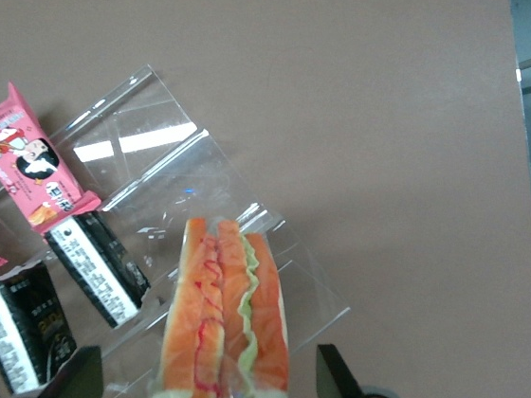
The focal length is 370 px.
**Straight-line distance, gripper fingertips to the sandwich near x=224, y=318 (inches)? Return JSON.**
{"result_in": 0.6}

